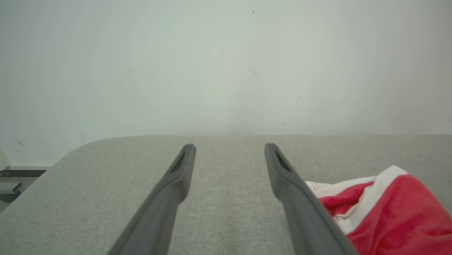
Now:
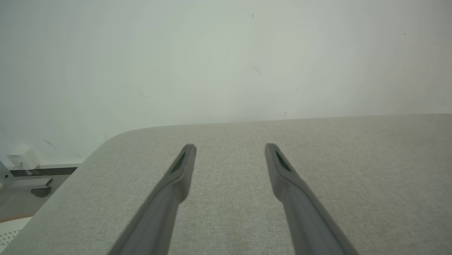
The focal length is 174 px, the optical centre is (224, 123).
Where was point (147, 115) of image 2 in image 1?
[129, 118]
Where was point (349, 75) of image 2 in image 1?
[356, 87]
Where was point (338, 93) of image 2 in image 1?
[343, 105]
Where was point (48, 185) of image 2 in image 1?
[16, 190]
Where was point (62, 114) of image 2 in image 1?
[33, 112]
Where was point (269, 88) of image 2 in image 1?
[269, 95]
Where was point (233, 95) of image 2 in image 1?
[227, 101]
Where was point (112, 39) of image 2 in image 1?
[89, 30]
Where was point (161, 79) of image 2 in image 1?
[146, 79]
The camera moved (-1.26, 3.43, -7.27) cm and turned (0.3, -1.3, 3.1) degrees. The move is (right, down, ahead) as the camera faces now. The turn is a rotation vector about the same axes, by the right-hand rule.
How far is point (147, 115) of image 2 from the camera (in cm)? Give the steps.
In image 1: (129, 118)
Lens distortion: small
Corrected for the turn = (129, 118) rotated by (-0.3, 1.3, -3.1) degrees = (134, 124)
Shift in x = 134 - 147 = -13 px
Pixels from centre = 134 - 224 = -90 px
Depth = (focal length × move right - pixels from centre × move ahead) / shift = (174 × (-1.26) - (-90) × (-7.27)) / (-13) = (-219.24 - 654.3) / (-13) = -873.54 / (-13) = 67.2 cm
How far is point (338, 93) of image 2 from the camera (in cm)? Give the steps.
In image 1: (343, 105)
Lens distortion: small
Corrected for the turn = (343, 105) rotated by (-0.3, 1.3, -3.1) degrees = (348, 99)
Shift in x = 348 - 338 = 10 px
Pixels from centre = 348 - 224 = 124 px
Depth = (focal length × move right - pixels from centre × move ahead) / shift = (174 × (-1.26) - 124 × (-7.27)) / 10 = (-219.24 - (-901.48)) / 10 = 682.24 / 10 = 68.2 cm
